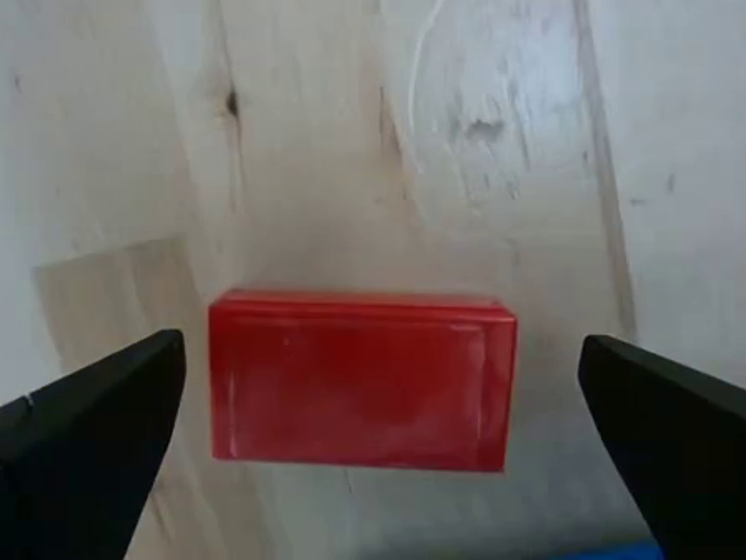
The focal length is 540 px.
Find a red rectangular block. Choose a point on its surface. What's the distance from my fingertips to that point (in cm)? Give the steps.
Where the fingertips would meet: at (388, 354), depth: about 10.9 cm
Red rectangular block: at (362, 375), depth: about 11.0 cm
Forward = object depth - fingertip depth = 11.0 - 10.9 = 0.1 cm
Right of the fingertips: about -0.5 cm
Down from the fingertips: about 0.5 cm
Distance = sqrt(forward^2 + right^2 + down^2) = sqrt(0.1^2 + (-0.5)^2 + 0.5^2) = 0.7 cm
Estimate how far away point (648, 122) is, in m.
0.12
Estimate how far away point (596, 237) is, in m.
0.12
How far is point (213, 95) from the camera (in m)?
0.12
